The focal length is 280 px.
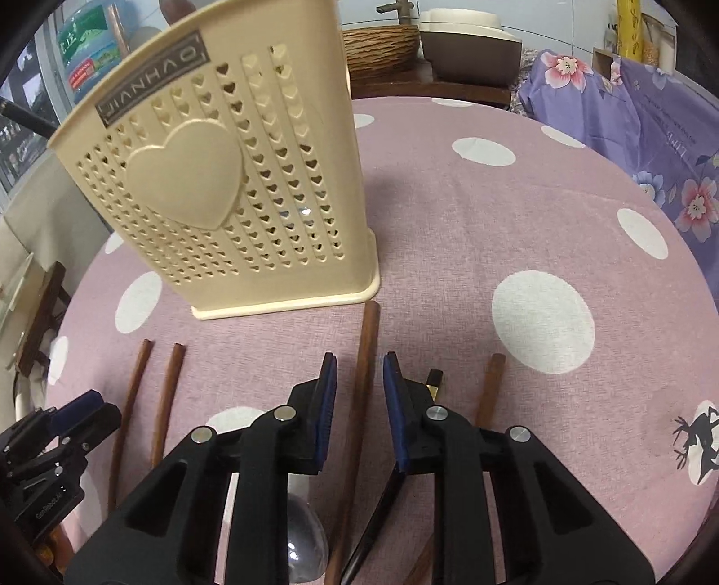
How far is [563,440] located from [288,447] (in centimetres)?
12.6

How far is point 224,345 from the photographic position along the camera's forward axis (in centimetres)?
15.6

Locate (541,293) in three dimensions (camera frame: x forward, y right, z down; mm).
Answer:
(143, 111, 1)

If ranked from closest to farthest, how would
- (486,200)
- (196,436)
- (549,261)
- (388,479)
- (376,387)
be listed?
(196,436) → (388,479) → (376,387) → (549,261) → (486,200)

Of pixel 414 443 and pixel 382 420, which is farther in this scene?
pixel 382 420

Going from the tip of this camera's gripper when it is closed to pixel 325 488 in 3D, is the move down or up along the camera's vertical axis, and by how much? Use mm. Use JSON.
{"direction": "down", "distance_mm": 54}

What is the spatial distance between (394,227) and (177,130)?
0.501ft

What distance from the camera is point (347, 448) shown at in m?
0.11

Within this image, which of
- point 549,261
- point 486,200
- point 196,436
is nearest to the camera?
point 196,436

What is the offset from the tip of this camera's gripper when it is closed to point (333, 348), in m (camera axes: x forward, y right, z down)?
(0.016, -0.015, -0.006)

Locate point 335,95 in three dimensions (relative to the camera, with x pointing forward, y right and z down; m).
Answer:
(0.070, -0.007, -0.060)

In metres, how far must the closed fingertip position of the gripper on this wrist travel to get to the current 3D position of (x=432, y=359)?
0.04

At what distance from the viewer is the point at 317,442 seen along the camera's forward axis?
0.07m

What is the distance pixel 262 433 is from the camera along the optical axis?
6.7 cm

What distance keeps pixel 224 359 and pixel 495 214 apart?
0.21m

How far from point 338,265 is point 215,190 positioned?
69 mm

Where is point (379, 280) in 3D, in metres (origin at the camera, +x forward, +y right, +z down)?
(0.163, 0.011, -0.006)

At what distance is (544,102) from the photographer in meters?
0.39

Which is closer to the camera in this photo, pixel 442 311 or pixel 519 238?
pixel 442 311

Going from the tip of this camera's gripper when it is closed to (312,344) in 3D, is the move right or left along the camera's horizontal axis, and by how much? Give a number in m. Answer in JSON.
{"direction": "left", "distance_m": 0.027}

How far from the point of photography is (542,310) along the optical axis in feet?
0.45

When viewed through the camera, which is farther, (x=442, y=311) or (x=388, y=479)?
(x=442, y=311)

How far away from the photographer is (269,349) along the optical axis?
15.0 centimetres

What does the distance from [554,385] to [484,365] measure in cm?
4.2

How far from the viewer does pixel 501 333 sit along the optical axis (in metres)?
0.13

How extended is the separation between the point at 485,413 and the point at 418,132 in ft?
1.01

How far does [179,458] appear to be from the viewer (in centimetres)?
5.2
